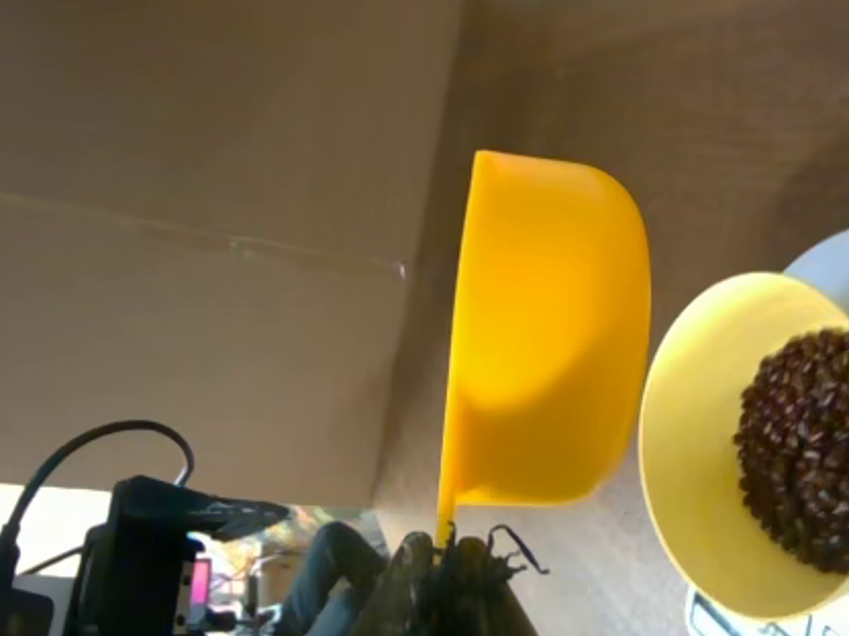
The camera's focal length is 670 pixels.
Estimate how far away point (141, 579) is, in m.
0.32
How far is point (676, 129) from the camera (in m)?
0.43
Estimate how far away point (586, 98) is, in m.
0.55
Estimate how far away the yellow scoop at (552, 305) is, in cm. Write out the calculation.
Actual size ≈ 5.3 cm
Endpoints: (536, 504), (564, 164)
Size in the image = √((564 − 536)² + (504 − 164)²) = 341 px
Depth = focal length × actual size ÷ size in the image = 670 × 5.3 ÷ 341 = 10.4 cm
